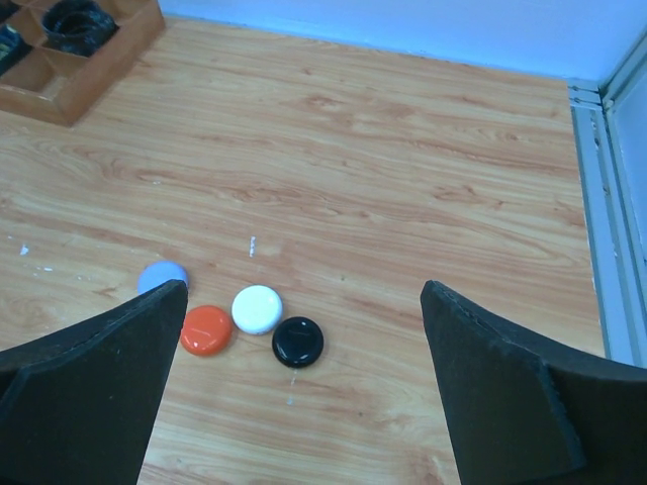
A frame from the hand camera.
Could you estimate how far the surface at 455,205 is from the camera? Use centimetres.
Approximately 48.0 centimetres.
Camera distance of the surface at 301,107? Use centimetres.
I'd say 56.6 centimetres.
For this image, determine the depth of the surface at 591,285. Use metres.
It's roughly 0.427 metres from the lens.
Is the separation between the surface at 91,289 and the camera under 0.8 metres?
yes
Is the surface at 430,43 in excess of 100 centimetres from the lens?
no
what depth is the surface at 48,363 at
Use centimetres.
I'd say 7.5 centimetres.
